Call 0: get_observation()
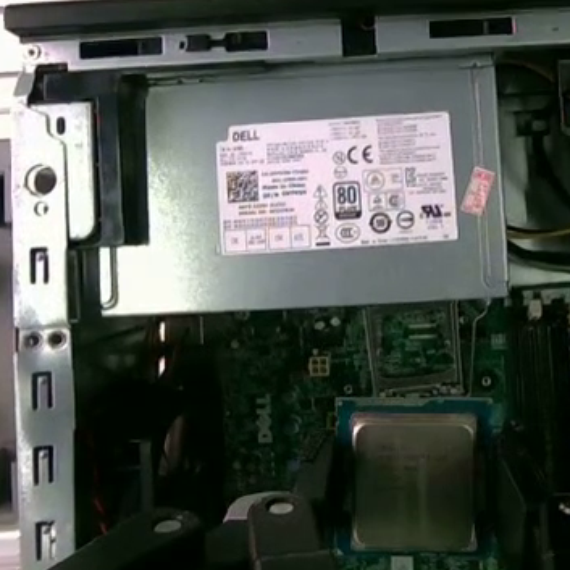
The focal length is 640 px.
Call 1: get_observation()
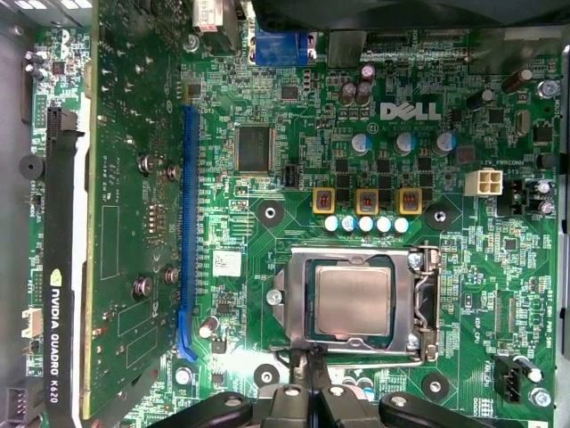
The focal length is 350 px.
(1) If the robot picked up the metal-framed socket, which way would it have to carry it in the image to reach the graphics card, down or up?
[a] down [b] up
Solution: b
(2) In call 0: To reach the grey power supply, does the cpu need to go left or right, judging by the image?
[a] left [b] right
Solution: a
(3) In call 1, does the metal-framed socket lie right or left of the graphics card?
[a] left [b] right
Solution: b
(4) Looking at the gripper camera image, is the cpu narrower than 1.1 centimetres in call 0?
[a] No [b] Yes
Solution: a
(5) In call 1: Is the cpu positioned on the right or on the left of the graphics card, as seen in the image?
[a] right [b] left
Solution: a
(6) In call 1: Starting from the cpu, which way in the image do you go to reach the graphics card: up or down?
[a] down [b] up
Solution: b
